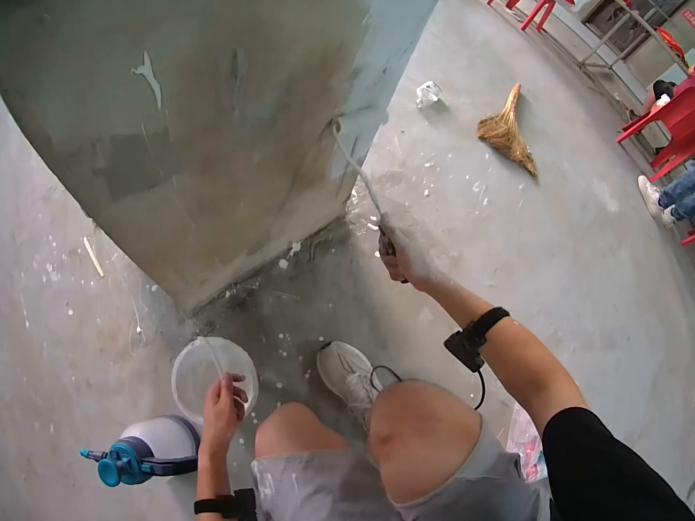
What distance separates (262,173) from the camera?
482 millimetres

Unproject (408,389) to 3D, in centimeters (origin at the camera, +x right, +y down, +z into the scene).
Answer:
(5.7, 12.3, 29.2)

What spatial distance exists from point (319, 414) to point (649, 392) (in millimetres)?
1493

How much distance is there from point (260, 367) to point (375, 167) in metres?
0.672

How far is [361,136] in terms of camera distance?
1.927 feet

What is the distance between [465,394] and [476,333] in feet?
1.449

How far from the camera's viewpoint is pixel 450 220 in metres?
0.992

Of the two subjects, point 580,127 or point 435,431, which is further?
point 580,127

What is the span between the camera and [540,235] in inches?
41.97

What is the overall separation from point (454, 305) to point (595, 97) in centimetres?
272.5

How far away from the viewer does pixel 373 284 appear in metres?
0.854

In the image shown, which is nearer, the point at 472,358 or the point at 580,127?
the point at 472,358

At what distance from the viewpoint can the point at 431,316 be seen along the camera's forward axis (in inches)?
32.97

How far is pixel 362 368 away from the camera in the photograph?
2.282 feet

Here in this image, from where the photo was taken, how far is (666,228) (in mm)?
1401

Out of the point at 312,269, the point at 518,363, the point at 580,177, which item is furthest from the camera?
the point at 580,177

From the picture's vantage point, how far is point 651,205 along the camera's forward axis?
1388mm

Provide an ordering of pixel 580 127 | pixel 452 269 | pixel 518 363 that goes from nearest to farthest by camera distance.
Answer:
pixel 518 363
pixel 452 269
pixel 580 127

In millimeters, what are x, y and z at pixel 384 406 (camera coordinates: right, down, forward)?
(34, 140, 293)

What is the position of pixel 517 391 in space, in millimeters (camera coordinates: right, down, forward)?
(216, 166, 354)

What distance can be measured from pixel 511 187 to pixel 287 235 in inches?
33.70

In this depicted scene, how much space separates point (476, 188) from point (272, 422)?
3.202ft
